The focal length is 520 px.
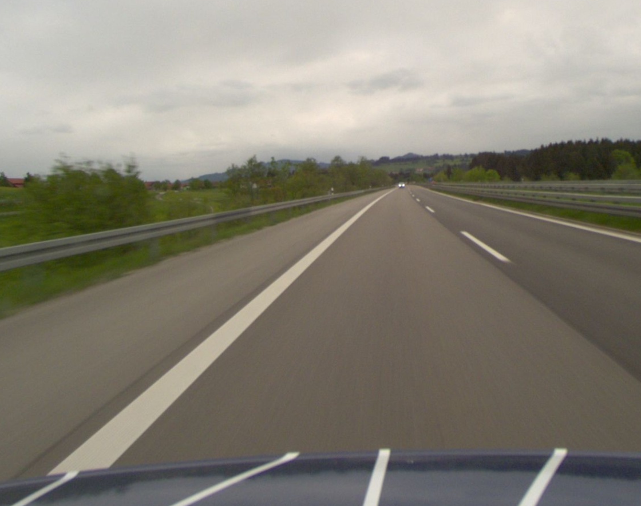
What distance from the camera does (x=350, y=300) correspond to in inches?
301

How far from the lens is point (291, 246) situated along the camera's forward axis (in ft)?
48.2

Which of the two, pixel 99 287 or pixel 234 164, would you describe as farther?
pixel 234 164

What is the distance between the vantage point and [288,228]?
67.8 feet

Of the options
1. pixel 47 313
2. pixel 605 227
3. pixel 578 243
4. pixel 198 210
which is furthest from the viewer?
pixel 198 210

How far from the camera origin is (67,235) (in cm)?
2196

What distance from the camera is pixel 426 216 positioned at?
77.0 feet

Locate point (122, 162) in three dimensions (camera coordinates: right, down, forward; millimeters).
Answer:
(-9065, -4313, 25214)

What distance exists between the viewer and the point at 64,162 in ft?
83.6

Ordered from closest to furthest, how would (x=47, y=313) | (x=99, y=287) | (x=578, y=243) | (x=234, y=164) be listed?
(x=47, y=313), (x=99, y=287), (x=578, y=243), (x=234, y=164)

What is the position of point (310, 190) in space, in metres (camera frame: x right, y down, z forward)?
(-1.10, -7.97, 66.13)

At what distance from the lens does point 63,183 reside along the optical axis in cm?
2338

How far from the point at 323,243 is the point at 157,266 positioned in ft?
15.4

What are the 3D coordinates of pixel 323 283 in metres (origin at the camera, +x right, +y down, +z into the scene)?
(0.08, 0.50, 9.01)

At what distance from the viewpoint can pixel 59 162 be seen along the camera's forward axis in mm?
25289

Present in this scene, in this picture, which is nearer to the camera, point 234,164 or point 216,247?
point 216,247

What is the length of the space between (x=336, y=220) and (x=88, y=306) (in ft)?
52.7

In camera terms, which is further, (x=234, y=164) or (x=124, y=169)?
(x=234, y=164)

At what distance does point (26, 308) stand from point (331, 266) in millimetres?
5104

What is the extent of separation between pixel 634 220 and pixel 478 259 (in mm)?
6714

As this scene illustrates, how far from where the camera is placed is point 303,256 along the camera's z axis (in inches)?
489

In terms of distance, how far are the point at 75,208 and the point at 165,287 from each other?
14.7 meters

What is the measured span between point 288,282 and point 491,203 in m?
27.2
